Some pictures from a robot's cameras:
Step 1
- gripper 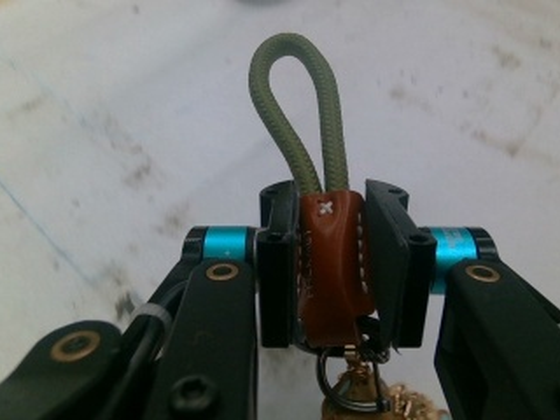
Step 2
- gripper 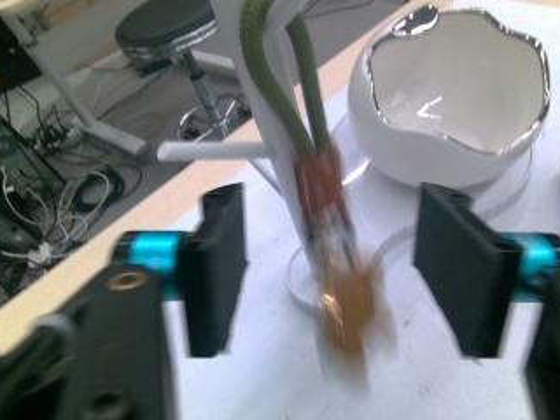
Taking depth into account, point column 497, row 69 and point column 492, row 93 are 1.7 centimetres apart.
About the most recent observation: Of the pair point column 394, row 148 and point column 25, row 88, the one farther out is point column 25, row 88.
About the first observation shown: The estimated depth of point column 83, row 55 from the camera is 26.2 centimetres.
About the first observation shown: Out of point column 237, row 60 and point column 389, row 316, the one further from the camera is point column 237, row 60.
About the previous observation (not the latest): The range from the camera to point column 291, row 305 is 8.5 centimetres.
